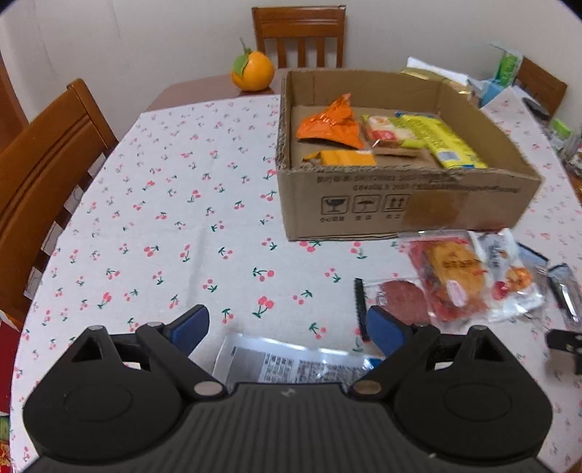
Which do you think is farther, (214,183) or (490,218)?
(214,183)

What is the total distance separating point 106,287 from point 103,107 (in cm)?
150.8

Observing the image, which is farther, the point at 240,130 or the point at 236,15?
the point at 236,15

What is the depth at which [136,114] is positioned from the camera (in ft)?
3.949

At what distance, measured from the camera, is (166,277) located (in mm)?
220

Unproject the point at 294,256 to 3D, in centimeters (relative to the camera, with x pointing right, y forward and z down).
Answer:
(0.5, 22.8, 1.0)

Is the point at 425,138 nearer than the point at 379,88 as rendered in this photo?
Yes

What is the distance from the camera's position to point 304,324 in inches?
7.56

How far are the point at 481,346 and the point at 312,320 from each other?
0.437 ft

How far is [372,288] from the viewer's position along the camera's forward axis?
0.206 m

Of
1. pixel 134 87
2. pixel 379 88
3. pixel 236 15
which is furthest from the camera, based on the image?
pixel 134 87

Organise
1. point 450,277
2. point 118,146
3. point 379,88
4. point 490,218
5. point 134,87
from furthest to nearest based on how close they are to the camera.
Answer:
point 134,87 > point 118,146 > point 379,88 > point 490,218 > point 450,277

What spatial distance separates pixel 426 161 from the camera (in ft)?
0.893

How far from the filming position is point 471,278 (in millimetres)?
176

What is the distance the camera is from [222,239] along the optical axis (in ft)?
0.791

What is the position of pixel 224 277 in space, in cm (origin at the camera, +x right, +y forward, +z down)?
(-5.2, 21.8, 2.7)

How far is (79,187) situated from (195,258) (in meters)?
0.342

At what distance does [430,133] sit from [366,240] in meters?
0.183

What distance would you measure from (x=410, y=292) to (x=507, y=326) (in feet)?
0.343

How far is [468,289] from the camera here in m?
0.169

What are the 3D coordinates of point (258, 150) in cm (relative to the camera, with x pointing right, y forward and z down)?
(-3.7, 32.4, -11.7)

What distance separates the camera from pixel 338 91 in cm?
35.2

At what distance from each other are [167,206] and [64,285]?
5.89 inches
